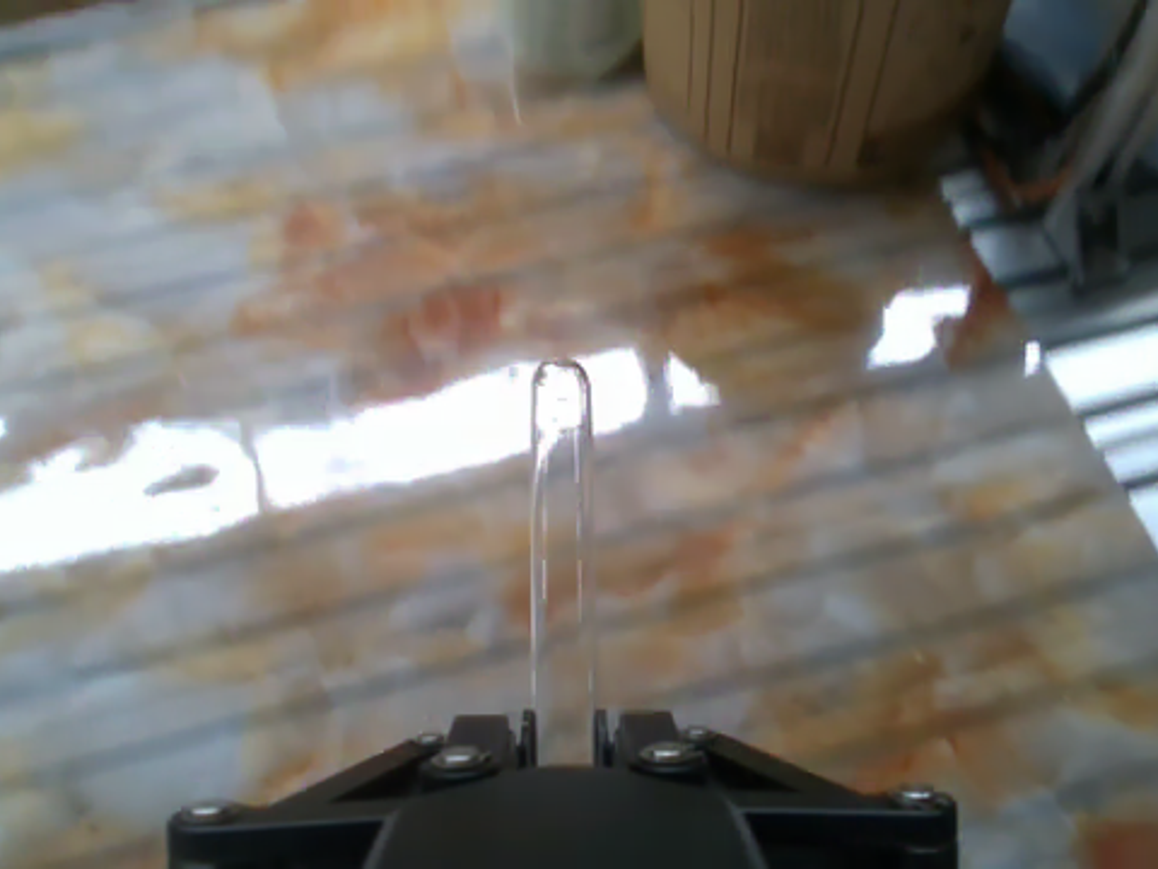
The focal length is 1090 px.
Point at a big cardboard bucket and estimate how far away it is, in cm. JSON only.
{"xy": [821, 88], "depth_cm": 54.3}
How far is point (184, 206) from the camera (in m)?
0.616
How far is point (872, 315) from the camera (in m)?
0.570
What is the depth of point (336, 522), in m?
0.524
